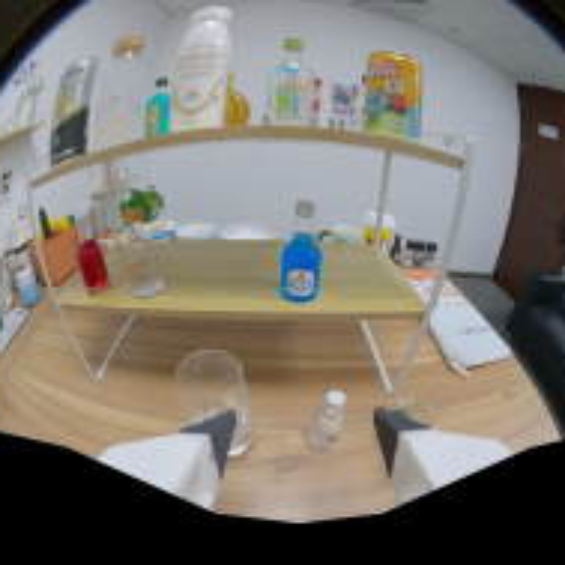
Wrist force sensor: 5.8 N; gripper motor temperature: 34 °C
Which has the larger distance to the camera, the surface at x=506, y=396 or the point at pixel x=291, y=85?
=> surface at x=506, y=396
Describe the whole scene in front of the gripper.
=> A wooden table holds a two-level rack with pale shelves and a white frame, carrying assorted bottles and a can. In front of the rack are a clear glass and a small bottle with a white cap, close to the gripper's jaws. Behind are a green plant, white walls and a dark brown door.
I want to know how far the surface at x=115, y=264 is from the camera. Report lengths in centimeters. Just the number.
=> 34.6
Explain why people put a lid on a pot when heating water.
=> A lid traps heat and steam, so the water boils sooner and less energy is wasted.
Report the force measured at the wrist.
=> 5.8 N
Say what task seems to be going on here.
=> The gripper seems to be handling drink bottles and glassware, perhaps to mix a drink.
